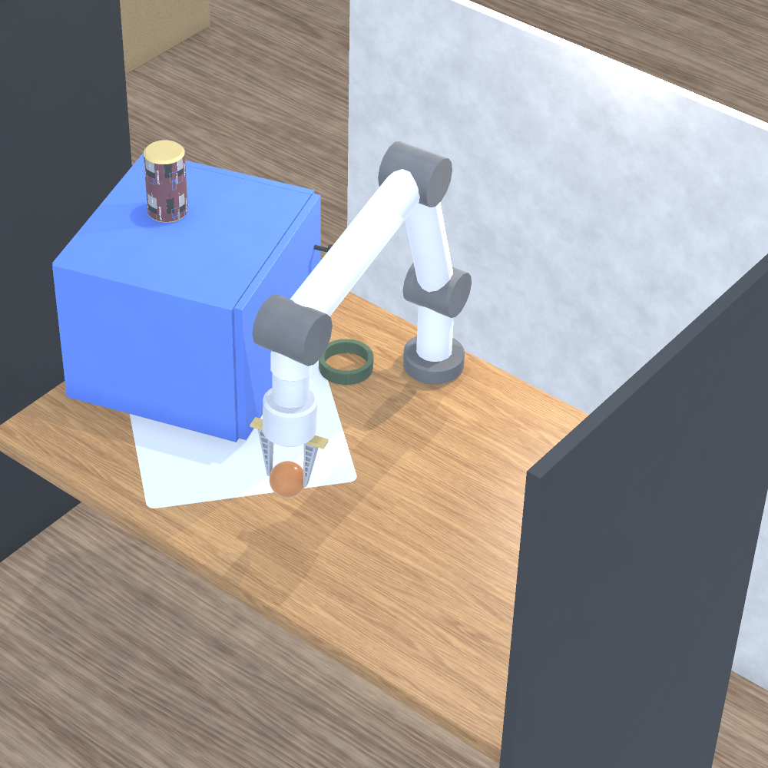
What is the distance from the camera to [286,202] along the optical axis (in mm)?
3290

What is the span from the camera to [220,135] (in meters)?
5.206

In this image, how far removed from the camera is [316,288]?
2878 millimetres

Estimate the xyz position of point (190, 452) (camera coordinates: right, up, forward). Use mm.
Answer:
(-313, -111, 3227)

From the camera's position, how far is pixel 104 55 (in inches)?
141.88

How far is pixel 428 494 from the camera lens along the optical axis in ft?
10.386

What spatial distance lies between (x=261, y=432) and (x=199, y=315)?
229 mm

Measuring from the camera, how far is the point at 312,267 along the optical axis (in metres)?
3.365

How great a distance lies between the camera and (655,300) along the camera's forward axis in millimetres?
3466

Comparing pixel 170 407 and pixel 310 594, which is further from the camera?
pixel 170 407

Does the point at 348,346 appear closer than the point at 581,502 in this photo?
No

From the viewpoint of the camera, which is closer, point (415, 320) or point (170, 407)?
point (170, 407)

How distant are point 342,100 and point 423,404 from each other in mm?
2176

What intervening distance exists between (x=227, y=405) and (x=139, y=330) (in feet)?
0.608

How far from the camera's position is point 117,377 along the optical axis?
10.668 ft

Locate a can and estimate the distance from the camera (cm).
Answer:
(166, 181), 318.2 cm

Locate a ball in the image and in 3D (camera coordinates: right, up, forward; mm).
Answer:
(286,479), at (-147, -145, 3018)

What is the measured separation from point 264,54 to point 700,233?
2.451 m

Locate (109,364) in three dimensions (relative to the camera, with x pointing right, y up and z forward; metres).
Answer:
(-0.447, 0.032, 3.240)
